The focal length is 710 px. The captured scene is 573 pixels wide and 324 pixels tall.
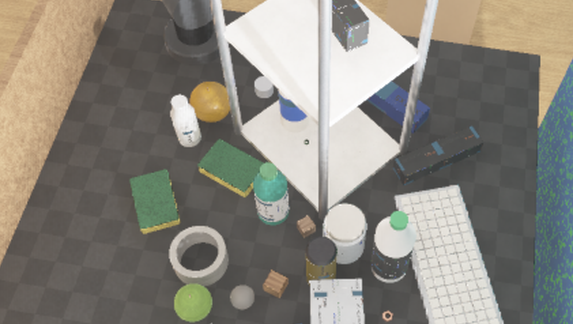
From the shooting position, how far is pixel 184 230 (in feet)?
4.321

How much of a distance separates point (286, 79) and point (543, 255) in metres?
0.775

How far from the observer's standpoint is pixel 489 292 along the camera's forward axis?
4.154 ft

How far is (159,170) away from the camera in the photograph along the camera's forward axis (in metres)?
1.409

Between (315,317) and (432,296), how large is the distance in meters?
0.223

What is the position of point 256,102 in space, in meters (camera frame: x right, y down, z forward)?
(-0.062, -0.125, 1.512)

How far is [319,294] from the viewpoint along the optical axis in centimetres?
122.3

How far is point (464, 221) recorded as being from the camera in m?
1.336

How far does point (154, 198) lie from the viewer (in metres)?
1.379

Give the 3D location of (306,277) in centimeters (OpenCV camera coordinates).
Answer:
(3.7, 20.8, 128.5)

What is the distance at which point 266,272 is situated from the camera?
132.0 cm

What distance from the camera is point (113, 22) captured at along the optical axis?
1637 mm
